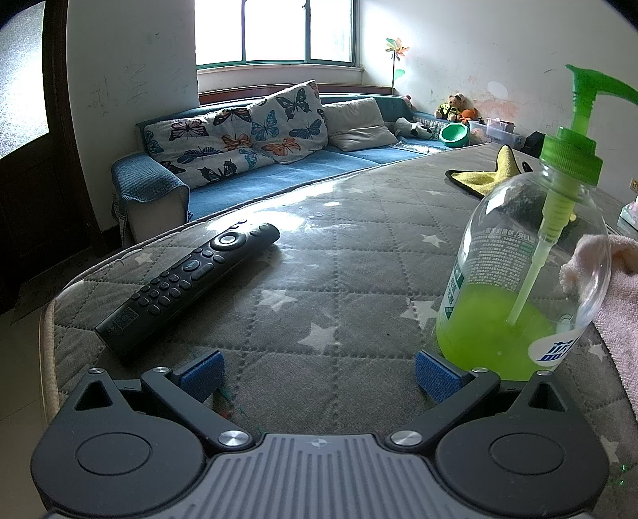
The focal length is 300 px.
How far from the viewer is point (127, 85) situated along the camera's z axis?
105.4cm

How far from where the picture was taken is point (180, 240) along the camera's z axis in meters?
0.256

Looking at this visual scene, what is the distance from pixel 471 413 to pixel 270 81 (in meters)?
2.782

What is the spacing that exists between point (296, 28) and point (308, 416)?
325.1cm

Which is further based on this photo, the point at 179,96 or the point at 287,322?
the point at 179,96

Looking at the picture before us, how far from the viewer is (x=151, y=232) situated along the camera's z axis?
827 millimetres

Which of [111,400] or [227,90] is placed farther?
[227,90]

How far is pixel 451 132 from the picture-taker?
2.048 m

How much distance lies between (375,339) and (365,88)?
3005 mm

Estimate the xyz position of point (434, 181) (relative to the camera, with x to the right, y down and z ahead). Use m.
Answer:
(0.163, -0.150, 0.398)

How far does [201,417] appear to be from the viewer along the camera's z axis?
0.067 m

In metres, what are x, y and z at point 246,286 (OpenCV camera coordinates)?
(-0.055, 0.002, 0.205)

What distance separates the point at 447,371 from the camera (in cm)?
10.5

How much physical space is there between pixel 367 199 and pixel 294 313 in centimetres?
19.6

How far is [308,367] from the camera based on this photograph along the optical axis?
15.3 centimetres

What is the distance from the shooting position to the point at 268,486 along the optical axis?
45mm

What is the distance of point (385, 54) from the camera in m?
2.354

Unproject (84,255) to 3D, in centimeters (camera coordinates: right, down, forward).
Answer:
(-146.3, -16.7, 136.7)

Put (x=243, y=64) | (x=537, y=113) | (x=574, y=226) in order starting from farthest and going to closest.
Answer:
(x=243, y=64) → (x=537, y=113) → (x=574, y=226)

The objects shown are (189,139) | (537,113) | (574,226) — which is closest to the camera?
(574,226)

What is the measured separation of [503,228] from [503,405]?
0.072m

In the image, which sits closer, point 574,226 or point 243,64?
point 574,226

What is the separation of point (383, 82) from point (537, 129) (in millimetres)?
1658
